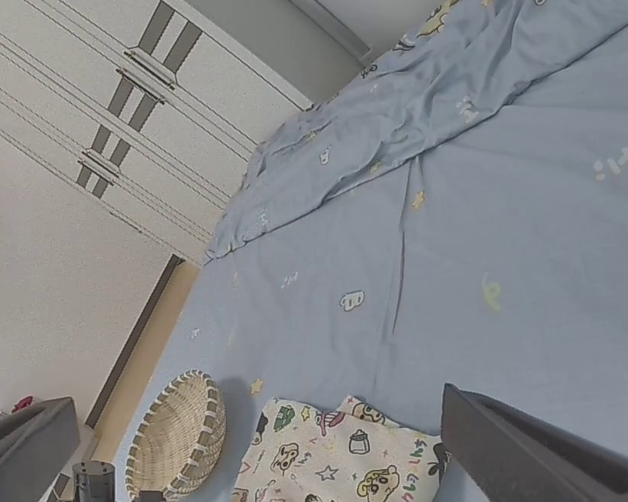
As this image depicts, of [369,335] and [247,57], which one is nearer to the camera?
[369,335]

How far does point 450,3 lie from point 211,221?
1.628 meters

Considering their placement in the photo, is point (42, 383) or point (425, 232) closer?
point (425, 232)

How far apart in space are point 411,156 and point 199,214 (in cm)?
161.8

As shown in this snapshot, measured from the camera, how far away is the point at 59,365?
9.770 feet

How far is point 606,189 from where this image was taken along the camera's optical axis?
384 millimetres

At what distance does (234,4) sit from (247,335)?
117.2 centimetres

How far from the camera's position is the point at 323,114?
45.44 inches

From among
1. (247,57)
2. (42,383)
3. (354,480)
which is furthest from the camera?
(42,383)

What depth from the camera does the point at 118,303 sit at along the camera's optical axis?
3.459 metres

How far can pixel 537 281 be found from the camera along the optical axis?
407mm

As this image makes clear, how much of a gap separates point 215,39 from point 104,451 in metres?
3.043

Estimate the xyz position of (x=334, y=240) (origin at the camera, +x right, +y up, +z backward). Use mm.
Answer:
(41, 21, -796)

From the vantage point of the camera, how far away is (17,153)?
10.010 ft

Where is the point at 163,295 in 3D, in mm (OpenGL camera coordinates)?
(-1472, -460, -3735)

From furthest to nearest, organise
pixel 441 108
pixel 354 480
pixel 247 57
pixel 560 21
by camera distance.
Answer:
1. pixel 247 57
2. pixel 441 108
3. pixel 560 21
4. pixel 354 480

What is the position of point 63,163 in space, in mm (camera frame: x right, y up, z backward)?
(-1490, 504, -2029)

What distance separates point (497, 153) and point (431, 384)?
0.338 m

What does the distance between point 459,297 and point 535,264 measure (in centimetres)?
10.0

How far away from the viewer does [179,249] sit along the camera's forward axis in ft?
8.247

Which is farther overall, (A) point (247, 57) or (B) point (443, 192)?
(A) point (247, 57)

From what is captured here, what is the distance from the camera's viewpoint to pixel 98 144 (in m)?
1.800

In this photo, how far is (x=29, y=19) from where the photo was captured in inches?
47.82
